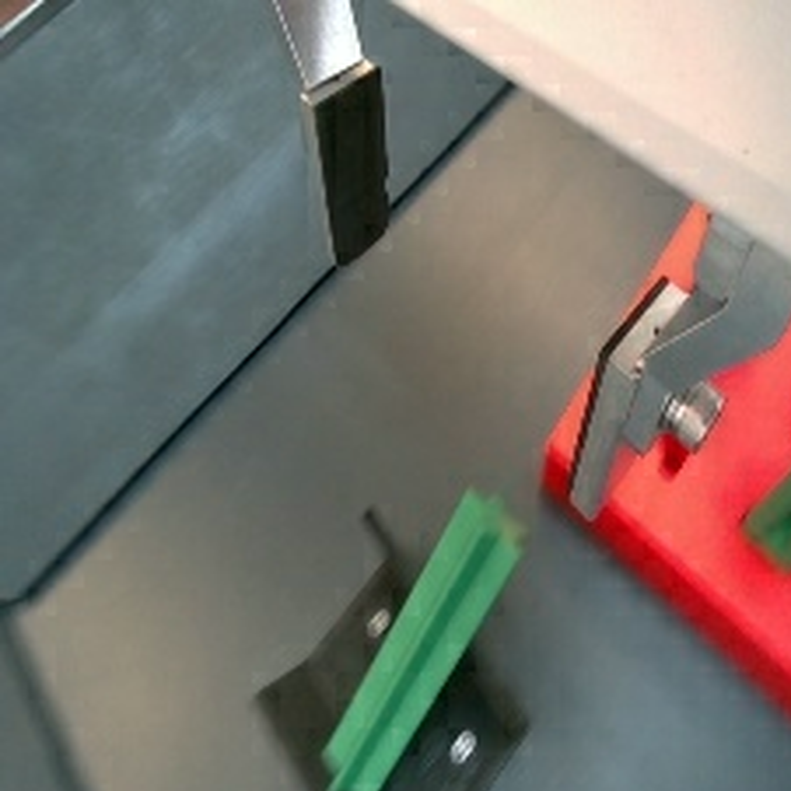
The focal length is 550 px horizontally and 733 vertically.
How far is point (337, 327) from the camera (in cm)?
42.6
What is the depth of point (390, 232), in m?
0.45
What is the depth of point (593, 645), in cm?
33.7
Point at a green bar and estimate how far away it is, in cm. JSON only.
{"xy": [477, 551], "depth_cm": 25.1}
